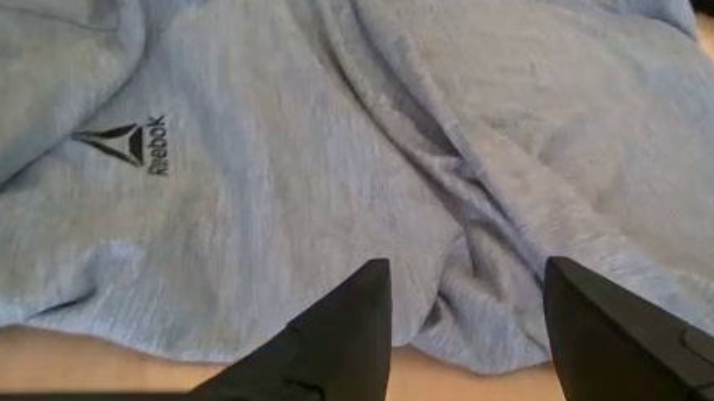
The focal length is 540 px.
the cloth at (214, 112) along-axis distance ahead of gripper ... 151 mm.
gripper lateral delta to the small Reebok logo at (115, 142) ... Left by 138 mm.
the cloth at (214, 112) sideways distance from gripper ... Left by 105 mm.
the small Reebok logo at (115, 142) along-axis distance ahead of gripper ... 124 mm.
